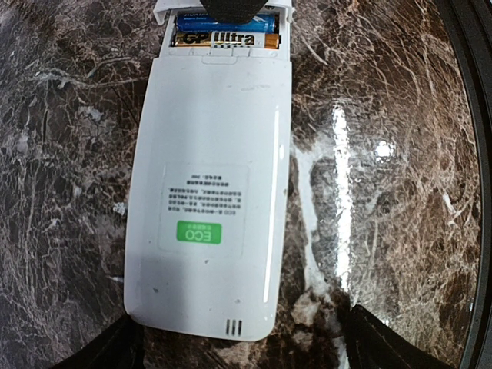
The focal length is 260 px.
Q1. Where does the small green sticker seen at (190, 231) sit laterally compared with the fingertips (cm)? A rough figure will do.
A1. 2 cm to the left to line up with the small green sticker seen at (190, 231).

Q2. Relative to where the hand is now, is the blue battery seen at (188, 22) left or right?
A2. Easy: left.

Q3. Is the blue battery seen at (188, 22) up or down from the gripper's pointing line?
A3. To aim directly at the blue battery seen at (188, 22), the end effector must shift, in its own frame, up.

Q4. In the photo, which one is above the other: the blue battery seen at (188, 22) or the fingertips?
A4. The blue battery seen at (188, 22) appears above the fingertips in the photo.

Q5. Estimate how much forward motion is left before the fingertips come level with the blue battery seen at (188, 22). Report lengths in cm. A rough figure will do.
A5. 5 cm or so.

